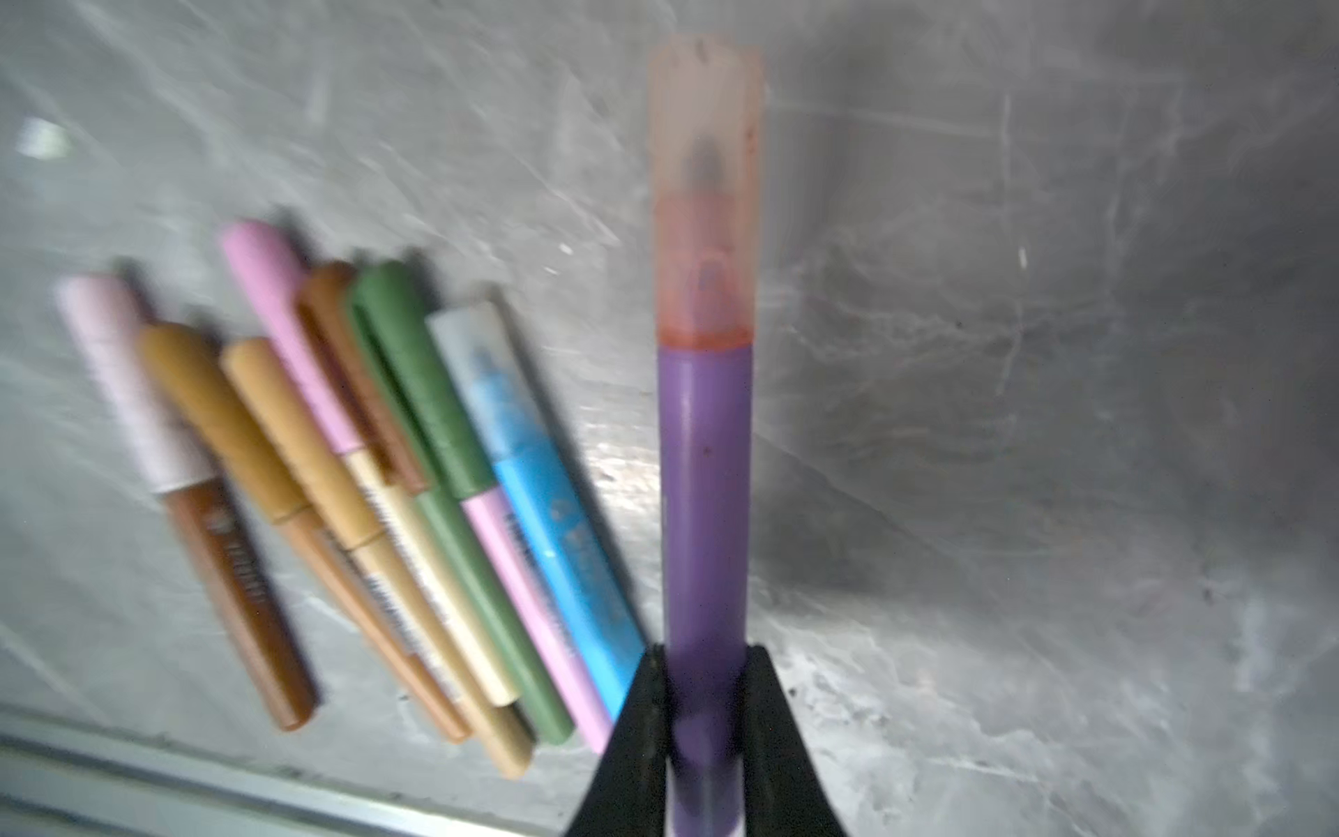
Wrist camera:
the cap at (x=471, y=341)_width ... 1.5 centimeters.
closer one (the brown pen at (x=244, y=614), the purple felt-tip pen at (x=718, y=425)) ... The purple felt-tip pen.
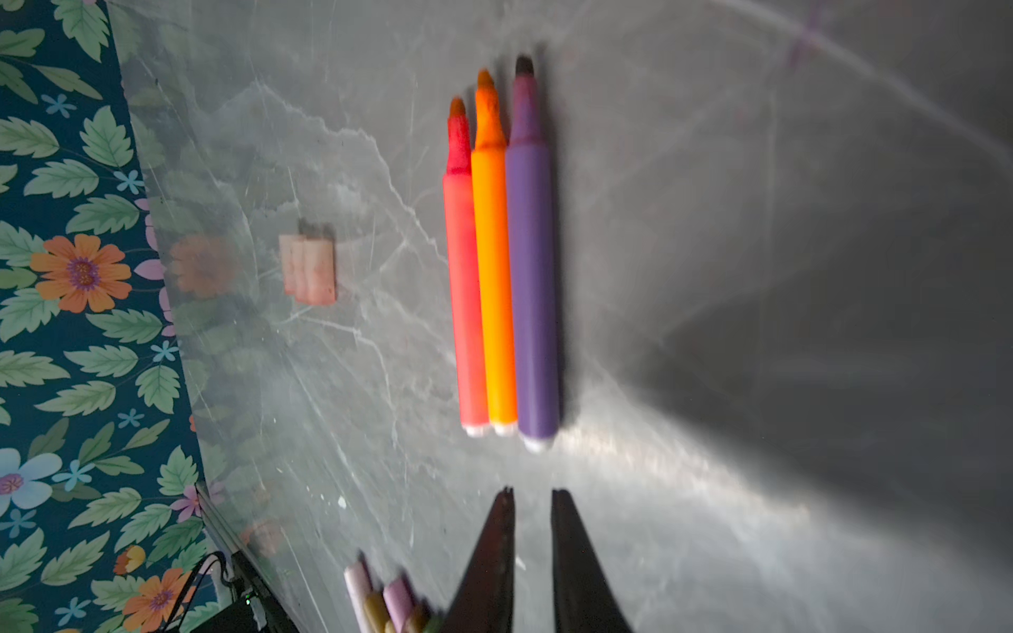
the purple felt-tip pen at (x=529, y=176)_width ... 1.4 centimeters.
